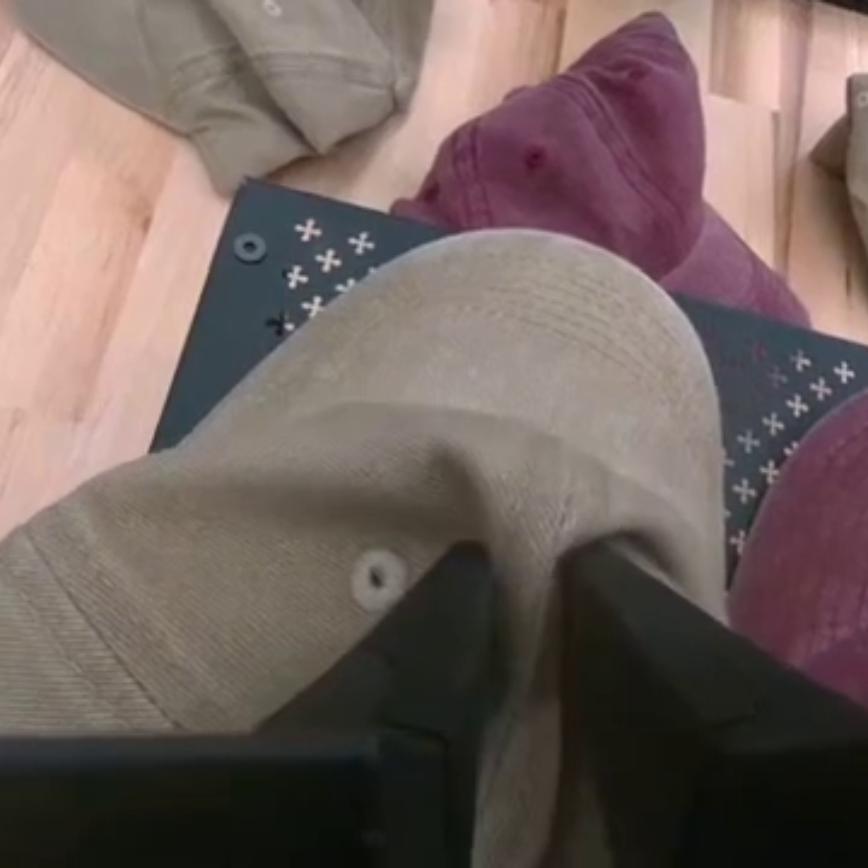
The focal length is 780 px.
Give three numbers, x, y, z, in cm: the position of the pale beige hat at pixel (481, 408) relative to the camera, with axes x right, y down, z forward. [0.3, -0.4, 11.2]
